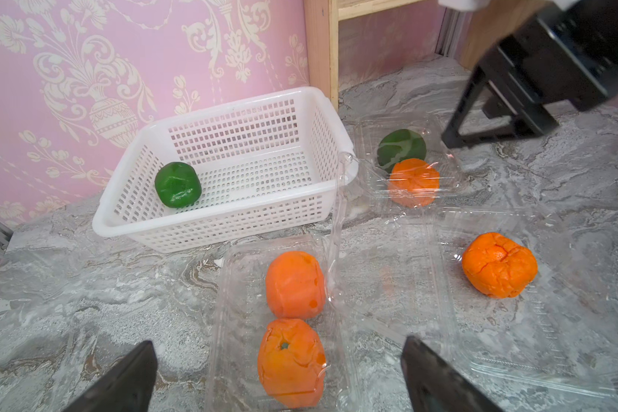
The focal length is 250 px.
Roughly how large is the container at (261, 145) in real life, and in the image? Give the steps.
Real size ≈ 35.4 cm
Edge pixels: (100, 198), (351, 145)
Size in pixels = √((351 − 100)² + (198 − 145)²) = 257 px
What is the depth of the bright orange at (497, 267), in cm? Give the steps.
Real size ≈ 6.1 cm
Edge pixels: (484, 294), (512, 240)
Size in pixels = √((512 − 484)² + (294 − 240)²) = 61 px
Distance from the camera = focal length × real size ÷ size in pixels = 250 × 6.1 ÷ 61 = 25.0 cm
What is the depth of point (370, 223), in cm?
37.9
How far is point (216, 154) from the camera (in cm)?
51.9
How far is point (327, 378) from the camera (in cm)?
26.2
